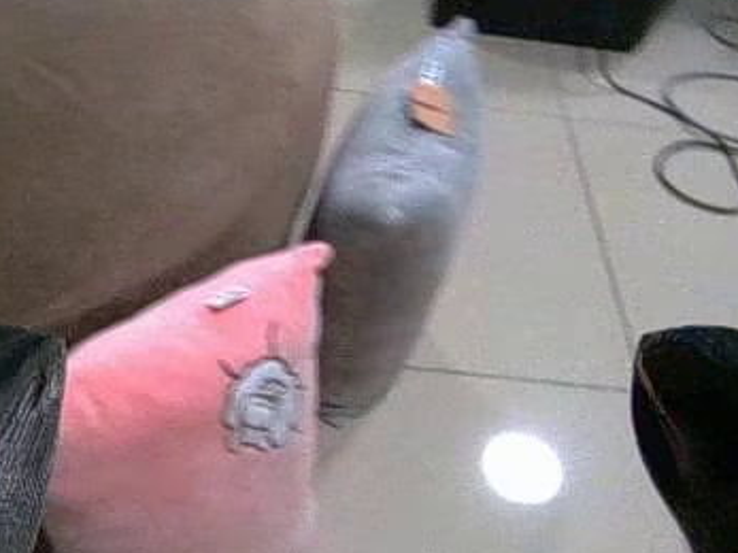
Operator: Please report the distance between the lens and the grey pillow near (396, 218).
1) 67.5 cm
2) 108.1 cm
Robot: 1) 67.5 cm
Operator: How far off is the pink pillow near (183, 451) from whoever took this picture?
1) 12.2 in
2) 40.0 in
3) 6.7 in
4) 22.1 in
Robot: 4) 22.1 in
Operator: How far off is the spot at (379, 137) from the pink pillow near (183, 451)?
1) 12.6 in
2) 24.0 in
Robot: 1) 12.6 in
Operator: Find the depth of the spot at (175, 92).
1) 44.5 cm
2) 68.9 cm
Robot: 2) 68.9 cm
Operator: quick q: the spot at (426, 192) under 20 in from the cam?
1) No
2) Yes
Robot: 1) No
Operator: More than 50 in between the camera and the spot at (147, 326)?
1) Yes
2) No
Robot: 2) No
